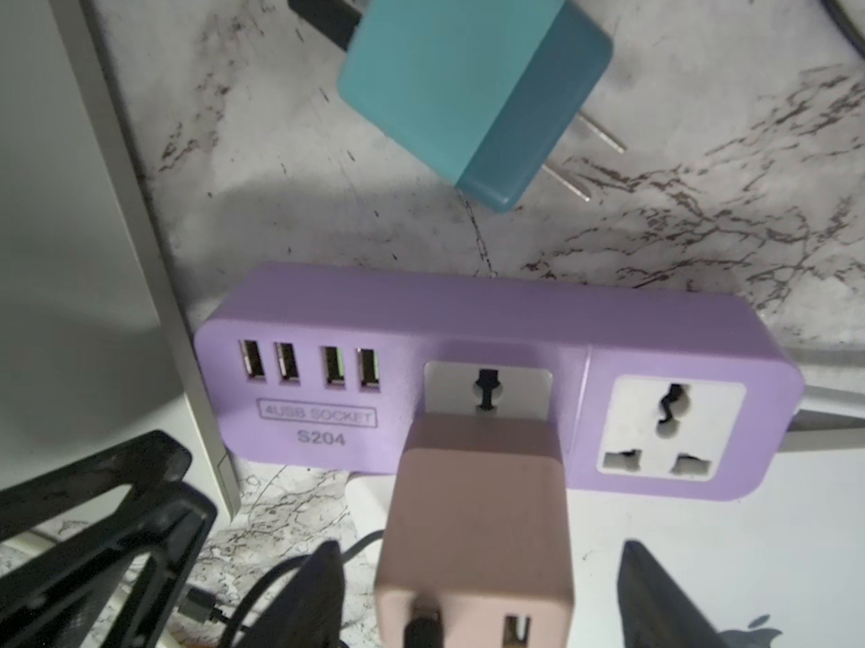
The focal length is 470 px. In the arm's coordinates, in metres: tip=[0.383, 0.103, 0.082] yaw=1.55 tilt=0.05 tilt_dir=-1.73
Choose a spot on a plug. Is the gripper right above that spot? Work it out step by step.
Plug: at (474, 556)
Spot straight below the gripper: (487, 576)
Offset right in the picture ≈ -0.003 m
Offset up in the picture ≈ 0.003 m
Picture right, in the arm's axes = (cos(yaw), sin(yaw)) = (cos(1.55), sin(1.55)) = (0.021, 1.000)
Picture up, in the arm's axes = (-sin(yaw), cos(yaw)) = (-1.000, 0.021)
Move = offset right * picture right + offset up * picture up = -0.003 * (0.021, 1.000) + 0.003 * (-1.000, 0.021) = (-0.003, -0.003) m
Target = tip + move = (0.383, 0.103) + (-0.003, -0.003) = (0.380, 0.100) m
Distance to move = sqrt((-0.003)^2 + (-0.003)^2) = 0.004 m
Lined up (within 0.02 m)? 0.004 < 0.02, so yes
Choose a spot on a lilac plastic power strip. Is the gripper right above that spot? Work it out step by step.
Lilac plastic power strip: at (590, 333)
Spot straight below the gripper: (487, 576)
Offset right in the picture ≈ 0.024 m
Offset up in the picture ≈ 0.030 m
Picture right, in the arm's axes = (cos(yaw), sin(yaw)) = (cos(1.55), sin(1.55)) = (0.021, 1.000)
Picture up, in the arm's axes = (-sin(yaw), cos(yaw)) = (-1.000, 0.021)
Move = offset right * picture right + offset up * picture up = 0.024 * (0.021, 1.000) + 0.030 * (-1.000, 0.021) = (-0.029, 0.025) m
Target = tip + move = (0.383, 0.103) + (-0.029, 0.025) = (0.354, 0.128) m
Distance to move = sqrt((-0.029)^2 + 0.025^2) = 0.038 m
Lined up (within 0.02 m)? 0.038 >= 0.02, so no
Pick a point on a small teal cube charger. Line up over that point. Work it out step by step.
Small teal cube charger: at (474, 66)
Spot straight below the gripper: (487, 576)
Offset right in the picture ≈ -0.005 m
Offset up in the picture ≈ 0.087 m
Picture right, in the arm's axes = (cos(yaw), sin(yaw)) = (cos(1.55), sin(1.55)) = (0.021, 1.000)
Picture up, in the arm's axes = (-sin(yaw), cos(yaw)) = (-1.000, 0.021)
Move = offset right * picture right + offset up * picture up = -0.005 * (0.021, 1.000) + 0.087 * (-1.000, 0.021) = (-0.087, -0.003) m
Target = tip + move = (0.383, 0.103) + (-0.087, -0.003) = (0.296, 0.100) m
Distance to move = sqrt((-0.087)^2 + (-0.003)^2) = 0.087 m
Already lined up (within 0.02 m)? 0.087 >= 0.02, so no
